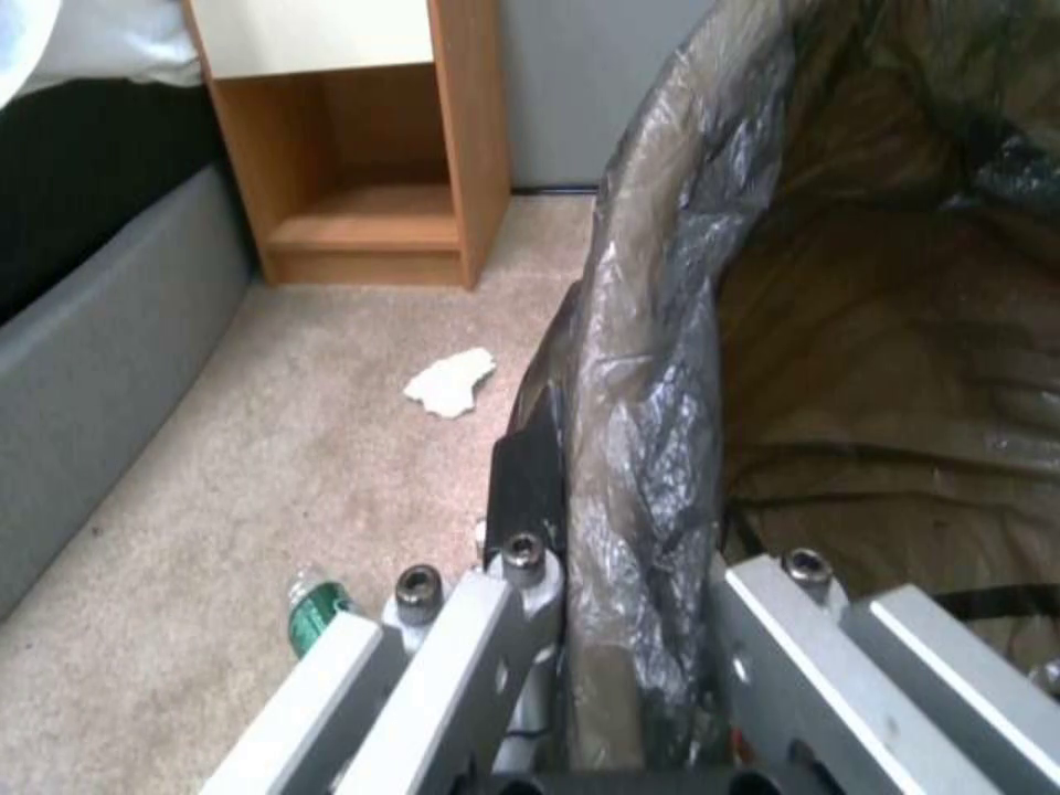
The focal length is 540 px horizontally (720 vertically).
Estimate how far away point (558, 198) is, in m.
1.15
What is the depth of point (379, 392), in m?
0.77
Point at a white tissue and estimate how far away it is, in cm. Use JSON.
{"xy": [443, 388], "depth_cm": 75.0}
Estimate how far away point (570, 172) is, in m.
1.14
